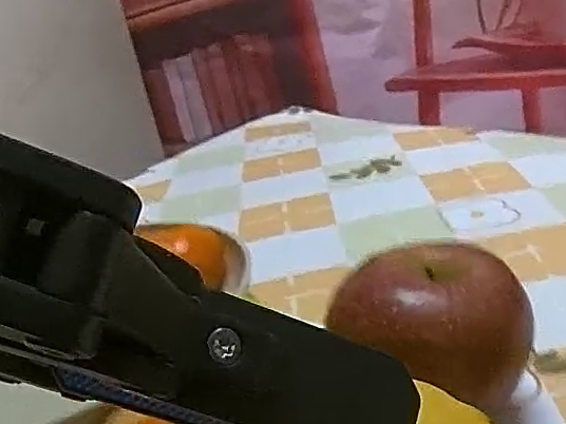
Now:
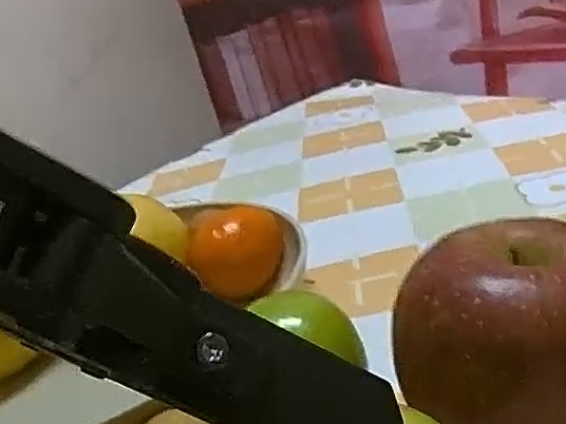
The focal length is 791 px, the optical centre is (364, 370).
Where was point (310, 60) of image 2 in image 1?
[251, 86]
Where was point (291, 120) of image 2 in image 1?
[232, 145]
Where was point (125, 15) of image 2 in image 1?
[73, 34]
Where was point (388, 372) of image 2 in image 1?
hidden
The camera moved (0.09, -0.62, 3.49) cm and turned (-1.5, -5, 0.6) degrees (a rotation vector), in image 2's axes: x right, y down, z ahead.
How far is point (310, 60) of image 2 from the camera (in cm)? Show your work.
Match in image 1: (251, 86)
Lens distortion: too large to triangulate
Depth by eye ≈ 82.6 cm
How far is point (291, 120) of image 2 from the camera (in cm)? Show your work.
Match in image 1: (232, 145)
Lens distortion: too large to triangulate
Depth by eye ≈ 58.9 cm
